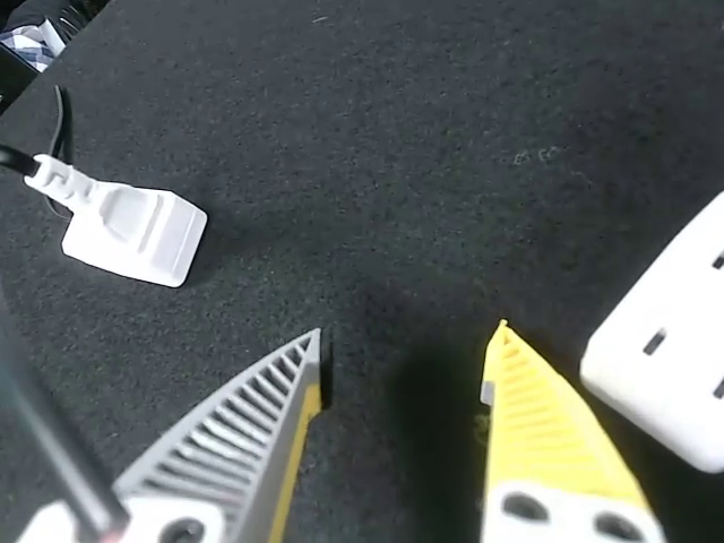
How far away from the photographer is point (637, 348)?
10.0 cm

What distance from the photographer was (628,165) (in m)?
0.14

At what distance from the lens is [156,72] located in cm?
23.9

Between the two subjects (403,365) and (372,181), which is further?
(372,181)

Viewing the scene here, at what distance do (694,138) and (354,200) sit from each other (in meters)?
0.10

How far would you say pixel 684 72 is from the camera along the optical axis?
14.3 cm

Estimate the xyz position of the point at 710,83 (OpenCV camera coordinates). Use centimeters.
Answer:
(9.8, -5.0, 13.9)

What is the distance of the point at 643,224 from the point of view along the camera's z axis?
0.424ft

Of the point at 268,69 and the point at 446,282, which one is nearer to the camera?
the point at 446,282

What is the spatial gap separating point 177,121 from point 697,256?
19.3 centimetres

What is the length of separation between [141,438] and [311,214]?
0.09 metres

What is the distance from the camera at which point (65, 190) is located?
0.14m

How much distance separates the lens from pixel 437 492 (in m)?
0.12

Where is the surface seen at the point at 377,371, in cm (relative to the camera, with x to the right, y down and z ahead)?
(0.8, 2.9, 13.9)

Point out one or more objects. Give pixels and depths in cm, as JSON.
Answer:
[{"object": "outlet socket", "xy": [668, 352], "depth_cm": 9.8}]

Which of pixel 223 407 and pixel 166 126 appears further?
pixel 166 126

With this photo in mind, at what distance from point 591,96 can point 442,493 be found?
0.387 ft

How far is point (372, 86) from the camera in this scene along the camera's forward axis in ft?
0.61
